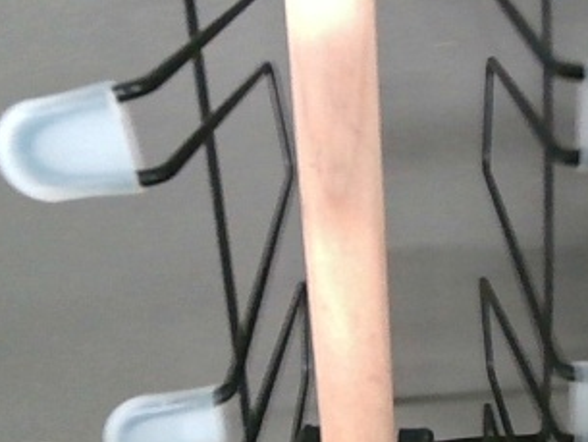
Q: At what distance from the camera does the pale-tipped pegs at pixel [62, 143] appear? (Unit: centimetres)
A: 14.7 cm, roughly.
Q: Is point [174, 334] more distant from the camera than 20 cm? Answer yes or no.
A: Yes
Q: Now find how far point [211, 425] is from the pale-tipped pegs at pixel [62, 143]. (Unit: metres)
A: approx 0.069 m
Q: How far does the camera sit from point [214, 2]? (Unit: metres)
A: It's about 0.376 m away.
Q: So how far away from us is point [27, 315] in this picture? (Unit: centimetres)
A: Point [27, 315] sits about 45.2 cm away.
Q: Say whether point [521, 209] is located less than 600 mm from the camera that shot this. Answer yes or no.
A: Yes
